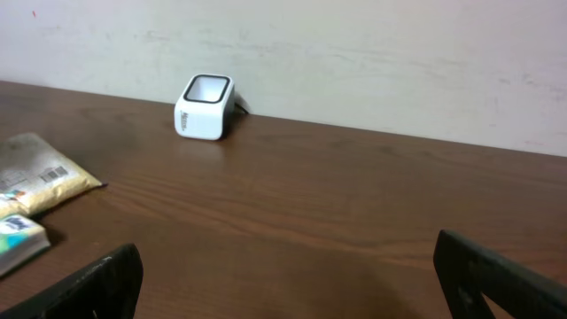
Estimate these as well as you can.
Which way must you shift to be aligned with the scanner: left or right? left
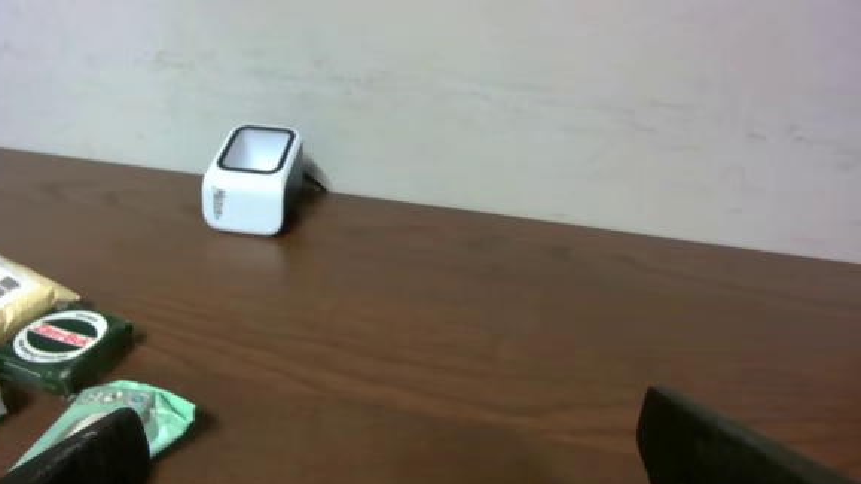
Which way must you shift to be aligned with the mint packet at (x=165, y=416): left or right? left
